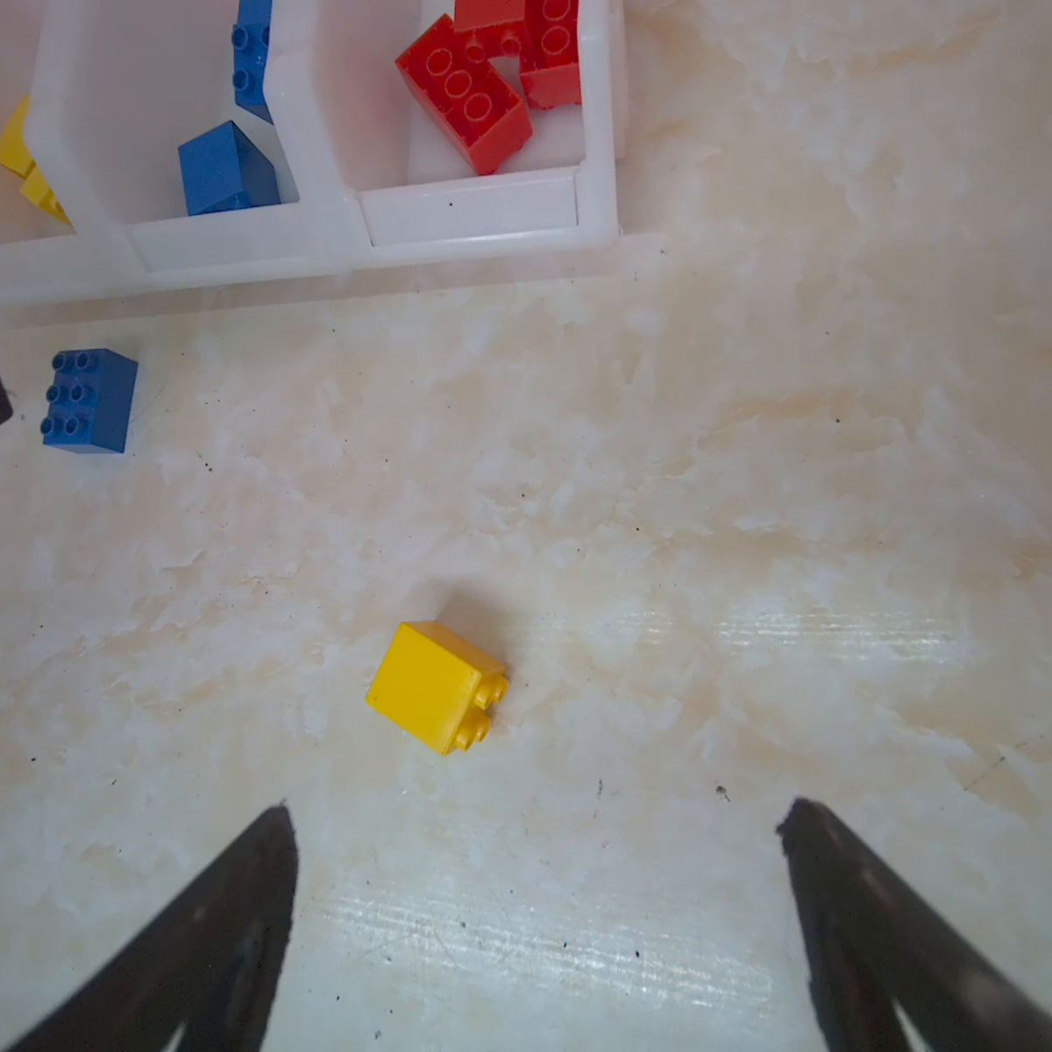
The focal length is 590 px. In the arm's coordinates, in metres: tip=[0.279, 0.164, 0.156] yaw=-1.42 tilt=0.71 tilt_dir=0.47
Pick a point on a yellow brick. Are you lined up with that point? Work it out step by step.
Yellow brick: at (441, 685)
Spot straight below the gripper: (629, 713)
Offset right in the picture: about -0.066 m
Offset up in the picture: about 0.012 m
Picture right, in the arm's axes = (cos(yaw), sin(yaw)) = (cos(-1.42), sin(-1.42)) = (0.150, -0.989)
Picture up, in the arm's axes = (-sin(yaw), cos(yaw)) = (0.989, 0.150)
Move = offset right * picture right + offset up * picture up = -0.066 * (0.150, -0.989) + 0.012 * (0.989, 0.150) = (0.002, 0.067) m
New position = tip + move = (0.279, 0.164) + (0.002, 0.067) = (0.281, 0.231) m
Length of the move = sqrt(0.002^2 + 0.067^2) = 0.067 m
Lined up (within 0.02 m)? 0.067 >= 0.02, so no
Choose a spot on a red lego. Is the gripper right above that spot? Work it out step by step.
Red lego: at (458, 89)
Spot straight below the gripper: (629, 713)
Offset right in the picture: about -0.068 m
Offset up in the picture: about 0.260 m
Picture right, in the arm's axes = (cos(yaw), sin(yaw)) = (cos(-1.42), sin(-1.42)) = (0.150, -0.989)
Picture up, in the arm's axes = (-sin(yaw), cos(yaw)) = (0.989, 0.150)
Move = offset right * picture right + offset up * picture up = -0.068 * (0.150, -0.989) + 0.260 * (0.989, 0.150) = (0.247, 0.106) m
New position = tip + move = (0.279, 0.164) + (0.247, 0.106) = (0.526, 0.270) m
Length of the move = sqrt(0.247^2 + 0.106^2) = 0.269 m
Lined up (within 0.02 m)? 0.269 >= 0.02, so no
